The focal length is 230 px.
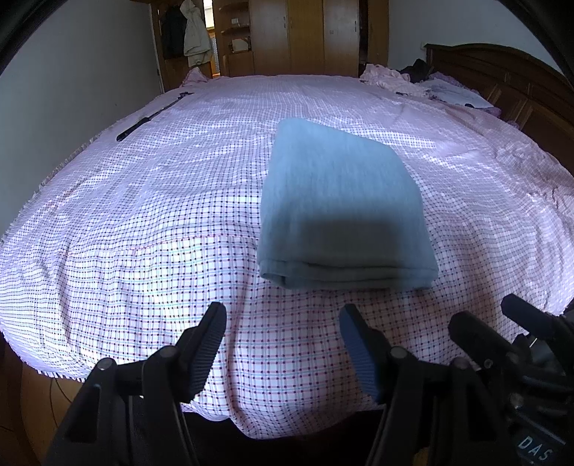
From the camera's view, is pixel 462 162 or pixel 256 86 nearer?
pixel 462 162

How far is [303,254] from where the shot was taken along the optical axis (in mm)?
173

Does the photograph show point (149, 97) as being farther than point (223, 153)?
Yes

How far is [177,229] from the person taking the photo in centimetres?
20.9

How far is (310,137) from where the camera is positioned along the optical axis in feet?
0.813

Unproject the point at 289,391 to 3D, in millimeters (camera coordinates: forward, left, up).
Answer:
(144, -3, -120)

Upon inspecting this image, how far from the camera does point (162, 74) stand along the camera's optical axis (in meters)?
2.390

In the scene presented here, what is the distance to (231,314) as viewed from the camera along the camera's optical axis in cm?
17.1

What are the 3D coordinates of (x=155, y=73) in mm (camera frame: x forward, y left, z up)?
(2280, 1855, 2344)

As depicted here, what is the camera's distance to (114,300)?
17.3cm

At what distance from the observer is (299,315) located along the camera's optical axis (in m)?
0.174

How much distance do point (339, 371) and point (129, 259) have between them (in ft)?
0.749

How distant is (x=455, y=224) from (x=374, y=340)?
227 millimetres

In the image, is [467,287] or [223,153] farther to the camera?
[223,153]

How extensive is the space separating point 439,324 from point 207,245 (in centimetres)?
22.9

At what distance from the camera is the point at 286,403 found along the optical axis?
0.460ft

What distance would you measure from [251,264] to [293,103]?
52.6cm

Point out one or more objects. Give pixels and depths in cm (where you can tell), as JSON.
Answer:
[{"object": "pink checked bedspread", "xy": [142, 236], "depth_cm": 21.6}, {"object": "wardrobe", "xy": [306, 31]}]
